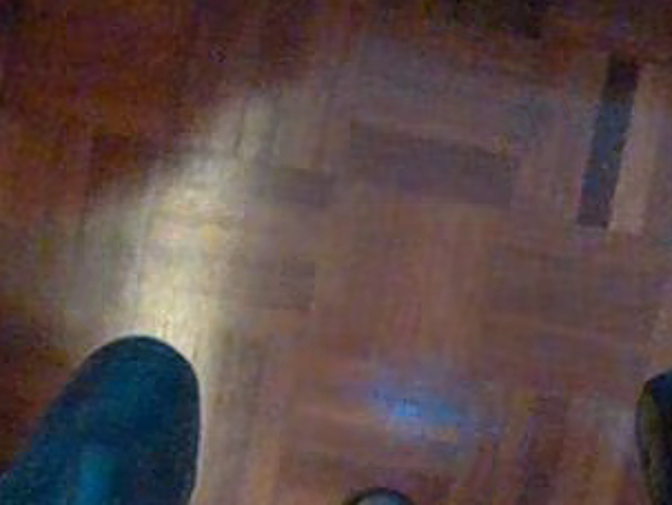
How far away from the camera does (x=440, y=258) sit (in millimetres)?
654

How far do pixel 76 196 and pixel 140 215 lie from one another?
0.047 meters

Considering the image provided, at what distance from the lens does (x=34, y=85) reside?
65.4 centimetres

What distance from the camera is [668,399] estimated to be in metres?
0.095

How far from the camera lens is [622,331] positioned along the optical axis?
0.653m

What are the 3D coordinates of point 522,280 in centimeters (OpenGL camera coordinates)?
(13.5, -2.0, -65.4)

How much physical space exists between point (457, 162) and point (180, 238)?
0.207 meters

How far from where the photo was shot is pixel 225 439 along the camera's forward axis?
64.5 centimetres

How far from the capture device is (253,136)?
655 millimetres

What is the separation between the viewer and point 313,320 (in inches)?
25.57

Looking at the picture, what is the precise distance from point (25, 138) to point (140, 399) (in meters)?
0.609

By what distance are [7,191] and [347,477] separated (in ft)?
1.041

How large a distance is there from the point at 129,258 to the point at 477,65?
0.286m

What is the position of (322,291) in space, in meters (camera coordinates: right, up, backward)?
(-0.010, -0.028, -0.651)

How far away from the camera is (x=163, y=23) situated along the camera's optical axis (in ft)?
2.156

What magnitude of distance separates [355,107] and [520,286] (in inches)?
6.91

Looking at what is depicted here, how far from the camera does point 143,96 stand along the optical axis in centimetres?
65.5

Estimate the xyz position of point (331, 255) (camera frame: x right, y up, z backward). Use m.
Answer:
(-0.004, -0.003, -0.652)
